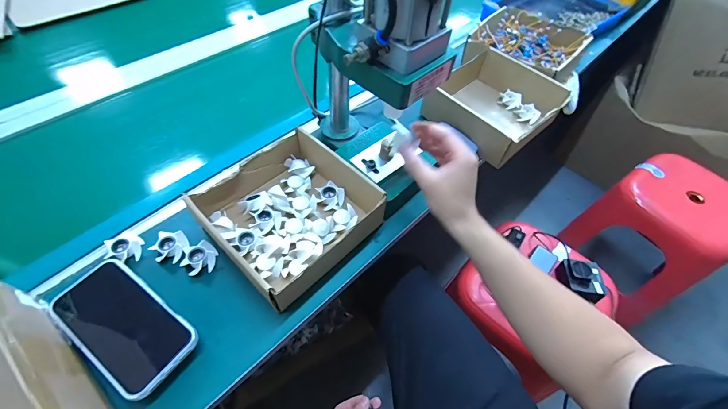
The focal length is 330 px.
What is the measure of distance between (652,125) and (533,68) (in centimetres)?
87.9

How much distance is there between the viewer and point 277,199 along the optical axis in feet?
1.572

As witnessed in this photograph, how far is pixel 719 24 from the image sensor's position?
3.102 feet

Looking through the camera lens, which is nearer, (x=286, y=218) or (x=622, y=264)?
(x=286, y=218)

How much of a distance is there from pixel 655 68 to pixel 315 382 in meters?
1.528

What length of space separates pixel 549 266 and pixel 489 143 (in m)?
0.336

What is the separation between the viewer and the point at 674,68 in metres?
1.117

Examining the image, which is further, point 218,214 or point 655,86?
point 655,86

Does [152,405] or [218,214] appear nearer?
[152,405]

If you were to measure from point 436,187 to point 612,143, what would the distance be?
4.234 feet

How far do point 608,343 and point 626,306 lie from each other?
3.118 feet

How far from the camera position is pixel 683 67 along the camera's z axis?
1.099m

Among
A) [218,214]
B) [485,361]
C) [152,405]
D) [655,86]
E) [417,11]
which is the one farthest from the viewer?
[655,86]

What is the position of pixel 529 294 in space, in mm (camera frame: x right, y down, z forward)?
(198, 107, 400)

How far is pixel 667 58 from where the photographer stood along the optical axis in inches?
43.73

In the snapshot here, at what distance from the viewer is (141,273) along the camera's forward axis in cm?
42.2

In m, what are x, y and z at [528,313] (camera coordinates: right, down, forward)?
(0.197, 0.130, 0.401)

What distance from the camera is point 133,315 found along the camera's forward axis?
53.0 centimetres

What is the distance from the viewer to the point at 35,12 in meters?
0.796

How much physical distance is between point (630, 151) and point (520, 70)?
37.78 inches

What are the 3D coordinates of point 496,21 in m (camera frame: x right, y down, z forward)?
(0.313, -0.435, 0.794)

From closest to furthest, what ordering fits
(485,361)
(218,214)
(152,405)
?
(152,405)
(218,214)
(485,361)

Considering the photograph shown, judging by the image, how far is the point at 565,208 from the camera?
1367 millimetres
